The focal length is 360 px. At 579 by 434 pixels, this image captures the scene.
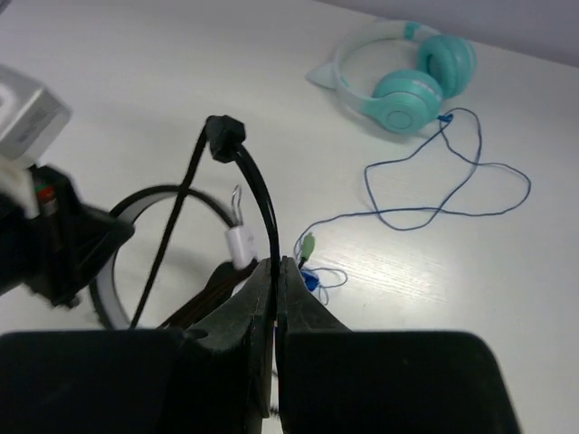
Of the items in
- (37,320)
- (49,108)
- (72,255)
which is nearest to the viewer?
(49,108)

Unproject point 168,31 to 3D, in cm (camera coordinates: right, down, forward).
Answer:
(-19.5, -29.9, 56.2)

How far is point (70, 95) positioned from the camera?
518mm

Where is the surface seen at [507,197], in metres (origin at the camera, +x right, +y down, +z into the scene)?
(0.290, -0.030, 0.476)

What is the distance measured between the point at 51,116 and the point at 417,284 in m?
0.398

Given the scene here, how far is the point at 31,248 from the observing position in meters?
0.219

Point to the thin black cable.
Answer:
(258,185)

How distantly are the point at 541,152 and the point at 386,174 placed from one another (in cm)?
22.8

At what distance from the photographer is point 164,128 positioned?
1.646ft

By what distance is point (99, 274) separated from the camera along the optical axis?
0.299m

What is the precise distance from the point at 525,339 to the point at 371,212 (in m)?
0.232

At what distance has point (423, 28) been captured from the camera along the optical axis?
527 mm

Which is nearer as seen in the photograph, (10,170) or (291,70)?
(10,170)

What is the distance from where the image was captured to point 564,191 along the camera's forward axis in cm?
48.1

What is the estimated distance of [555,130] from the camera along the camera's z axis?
513 millimetres

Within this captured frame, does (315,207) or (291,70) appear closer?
(315,207)

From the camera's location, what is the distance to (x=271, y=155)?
491 mm

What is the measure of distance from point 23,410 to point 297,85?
0.546m
